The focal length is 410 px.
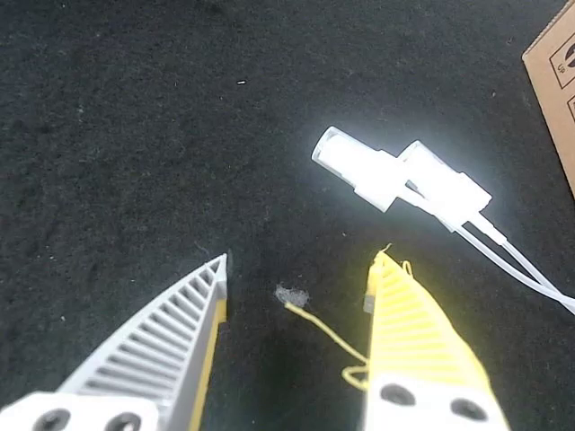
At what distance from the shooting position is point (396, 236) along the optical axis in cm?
18.4

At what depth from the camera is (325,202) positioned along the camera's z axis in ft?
0.60

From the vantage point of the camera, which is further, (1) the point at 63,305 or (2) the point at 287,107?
(2) the point at 287,107

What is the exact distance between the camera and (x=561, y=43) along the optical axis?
0.22 m

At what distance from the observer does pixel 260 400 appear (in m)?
0.15

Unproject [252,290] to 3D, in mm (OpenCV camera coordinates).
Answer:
(-10, 32, 162)

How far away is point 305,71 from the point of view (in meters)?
0.21

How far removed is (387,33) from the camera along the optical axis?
0.24 meters

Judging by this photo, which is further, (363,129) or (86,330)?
(363,129)

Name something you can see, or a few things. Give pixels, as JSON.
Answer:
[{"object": "yellow thread", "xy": [319, 325]}]

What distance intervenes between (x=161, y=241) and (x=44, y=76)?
0.314 feet

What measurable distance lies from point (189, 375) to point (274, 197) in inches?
4.07

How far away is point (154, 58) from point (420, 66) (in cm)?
14.6

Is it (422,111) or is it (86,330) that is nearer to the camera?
(86,330)

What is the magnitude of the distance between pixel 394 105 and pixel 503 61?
0.09 metres

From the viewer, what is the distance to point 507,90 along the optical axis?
23.8 centimetres

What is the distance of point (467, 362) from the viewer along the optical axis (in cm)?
8.7

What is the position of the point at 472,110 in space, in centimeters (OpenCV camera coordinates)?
(10.7, -5.5, 22.6)
